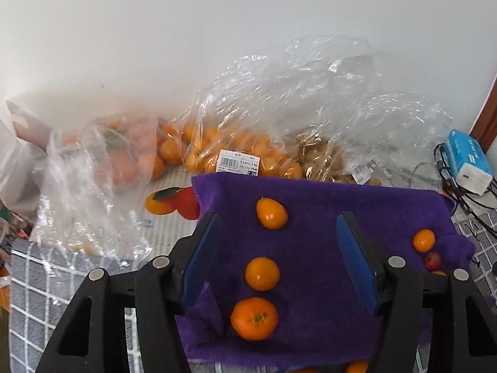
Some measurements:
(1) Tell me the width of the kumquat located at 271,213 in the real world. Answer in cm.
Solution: About 4.1 centimetres.
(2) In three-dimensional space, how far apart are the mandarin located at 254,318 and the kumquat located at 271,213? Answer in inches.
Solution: About 4.7 inches.
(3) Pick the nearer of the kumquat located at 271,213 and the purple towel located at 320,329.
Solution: The purple towel.
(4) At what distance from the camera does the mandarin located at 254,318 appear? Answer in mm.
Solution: About 163 millimetres.
